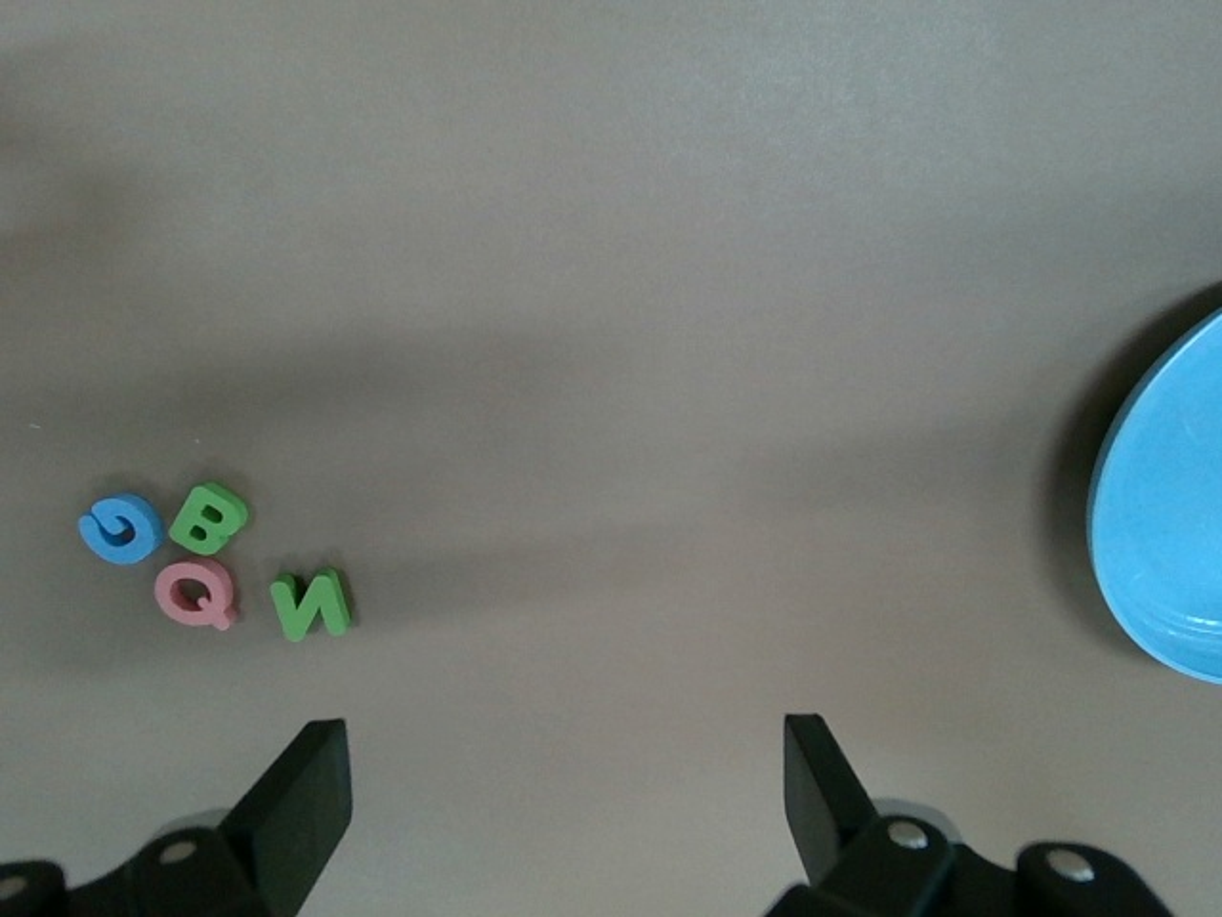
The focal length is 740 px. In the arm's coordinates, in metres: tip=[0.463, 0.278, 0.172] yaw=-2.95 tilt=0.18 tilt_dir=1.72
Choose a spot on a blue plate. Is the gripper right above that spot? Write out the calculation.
Blue plate: pixel (1156, 488)
Spot straight below the gripper: (589, 478)
Offset right in the image: about 0.260 m
Offset up in the image: about -0.009 m
Image right, in the arm's axes = (cos(yaw), sin(yaw)) = (cos(-2.95), sin(-2.95)) = (-0.982, -0.190)
Image up, in the arm's axes = (-sin(yaw), cos(yaw)) = (0.190, -0.982)
Move = offset right * image right + offset up * image up = 0.260 * (-0.982, -0.190) + (-0.009) * (0.190, -0.982) = (-0.257, -0.041) m
Goal = tip + move = (0.463, 0.278) + (-0.257, -0.041) = (0.206, 0.237) m
Distance to move = sqrt((-0.257)^2 + (-0.041)^2) = 0.260 m
Lined up (within 0.02 m)? 0.260 >= 0.02, so no
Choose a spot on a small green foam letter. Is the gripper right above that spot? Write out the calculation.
Small green foam letter: pixel (325, 600)
Spot straight below the gripper: (589, 478)
Offset right in the image: about -0.124 m
Offset up in the image: about -0.055 m
Image right, in the arm's axes = (cos(yaw), sin(yaw)) = (cos(-2.95), sin(-2.95)) = (-0.982, -0.190)
Image up, in the arm's axes = (-sin(yaw), cos(yaw)) = (0.190, -0.982)
Move = offset right * image right + offset up * image up = -0.124 * (-0.982, -0.190) + (-0.055) * (0.190, -0.982) = (0.111, 0.078) m
Goal = tip + move = (0.463, 0.278) + (0.111, 0.078) = (0.574, 0.356) m
Distance to move = sqrt(0.111^2 + 0.078^2) = 0.136 m
Lined up (within 0.02 m)? 0.136 >= 0.02, so no
